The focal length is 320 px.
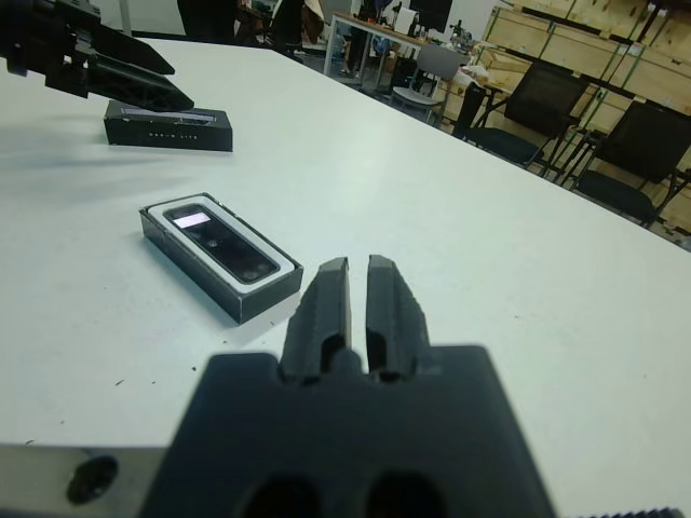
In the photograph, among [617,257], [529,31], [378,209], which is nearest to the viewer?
[378,209]

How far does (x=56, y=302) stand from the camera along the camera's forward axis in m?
0.17

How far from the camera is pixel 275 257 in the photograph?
208mm

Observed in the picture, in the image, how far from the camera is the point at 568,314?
27.8 cm

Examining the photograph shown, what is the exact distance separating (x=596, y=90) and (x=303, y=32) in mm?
2085

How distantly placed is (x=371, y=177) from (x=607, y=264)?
0.29 m

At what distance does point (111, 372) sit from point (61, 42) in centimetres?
24.6

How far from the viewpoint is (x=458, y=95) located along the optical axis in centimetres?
247.9

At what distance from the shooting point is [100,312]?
0.569ft

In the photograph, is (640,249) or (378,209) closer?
(378,209)

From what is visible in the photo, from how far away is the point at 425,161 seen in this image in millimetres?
482

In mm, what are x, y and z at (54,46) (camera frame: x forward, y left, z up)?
(219, 218, 166)

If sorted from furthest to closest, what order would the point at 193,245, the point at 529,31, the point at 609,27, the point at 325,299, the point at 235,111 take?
the point at 529,31
the point at 609,27
the point at 235,111
the point at 193,245
the point at 325,299

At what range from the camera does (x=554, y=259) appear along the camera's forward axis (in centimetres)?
34.7

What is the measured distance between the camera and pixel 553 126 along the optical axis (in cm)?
211.2

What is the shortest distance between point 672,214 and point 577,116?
2.957 ft

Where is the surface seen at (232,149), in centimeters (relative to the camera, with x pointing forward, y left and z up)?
(36.0, 13.9, 14.3)

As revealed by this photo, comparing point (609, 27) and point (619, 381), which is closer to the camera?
point (619, 381)

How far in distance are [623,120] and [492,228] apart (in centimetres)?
230.0

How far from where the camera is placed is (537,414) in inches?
7.60

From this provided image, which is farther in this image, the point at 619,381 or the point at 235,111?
the point at 235,111

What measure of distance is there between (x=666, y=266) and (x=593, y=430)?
355 mm

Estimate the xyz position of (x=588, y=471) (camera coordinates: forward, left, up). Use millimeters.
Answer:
(173, -128, -107)
